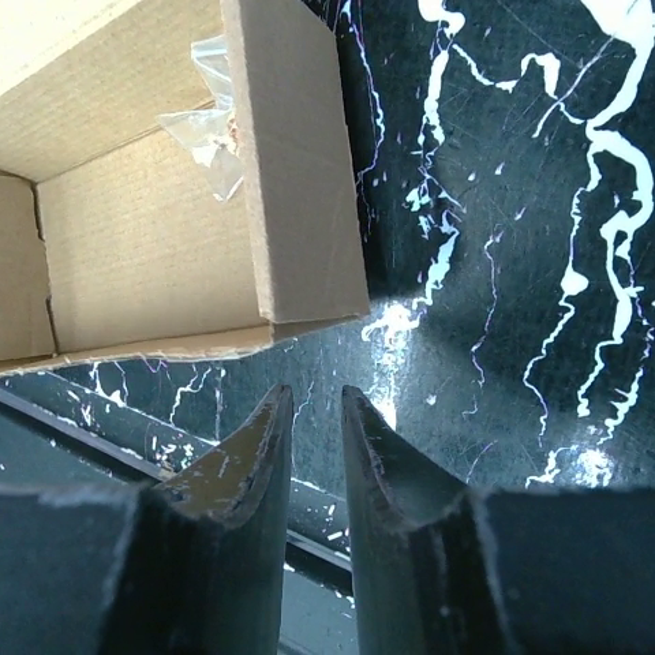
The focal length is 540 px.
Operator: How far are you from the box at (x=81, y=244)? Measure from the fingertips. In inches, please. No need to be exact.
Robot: I'd put it at 6in.
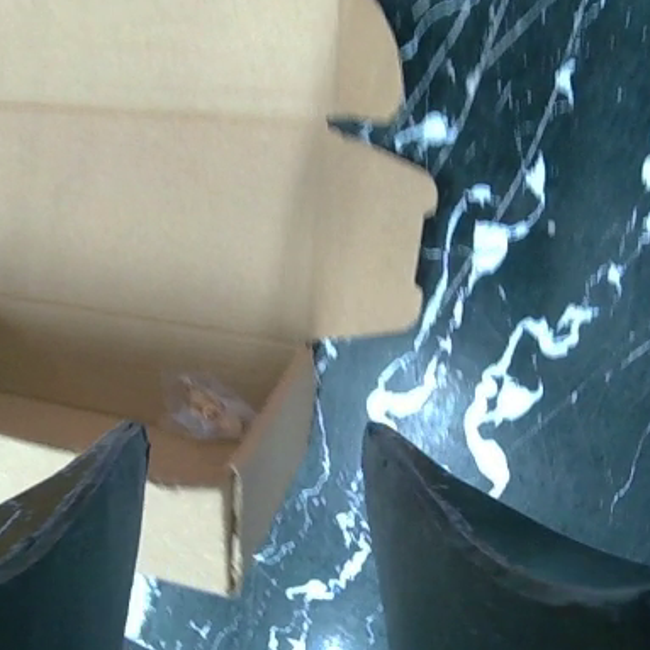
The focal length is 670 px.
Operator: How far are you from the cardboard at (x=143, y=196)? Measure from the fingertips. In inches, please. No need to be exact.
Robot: I'd put it at 7in.
